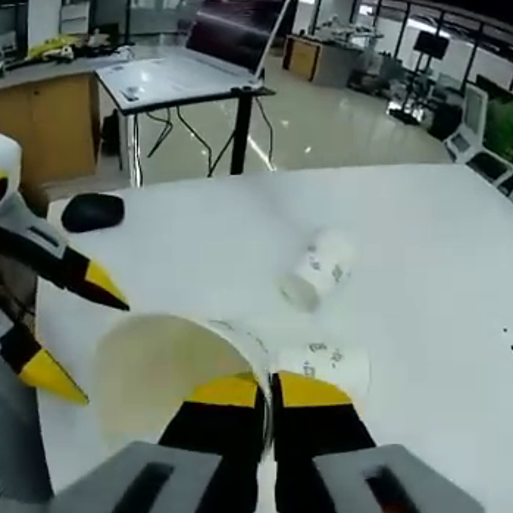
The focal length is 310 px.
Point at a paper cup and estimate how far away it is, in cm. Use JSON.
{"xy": [325, 266], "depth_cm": 33.9}
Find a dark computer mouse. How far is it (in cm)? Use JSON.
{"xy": [90, 212], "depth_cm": 39.0}
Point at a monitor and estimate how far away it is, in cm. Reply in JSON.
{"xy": [243, 6], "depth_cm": 51.9}
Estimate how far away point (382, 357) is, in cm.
31.5
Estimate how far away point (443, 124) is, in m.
3.31
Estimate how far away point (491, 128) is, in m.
1.55
